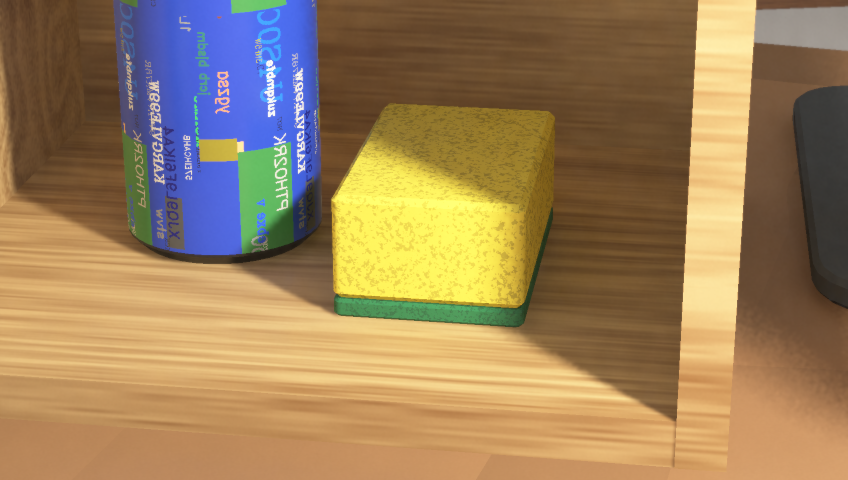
<question>What depth would a depth sensor at the camera report for the sponge at 445,215? [inches]</question>
<answer>Maybe 23.0 in.</answer>
<question>What distance is the spot at pixel 228,366 from the camera at? [inches]</question>
<answer>22.5 in.</answer>
<question>What depth would a depth sensor at the camera report for the spot at pixel 583,390? [inches]</question>
<answer>That's 21.9 in.</answer>
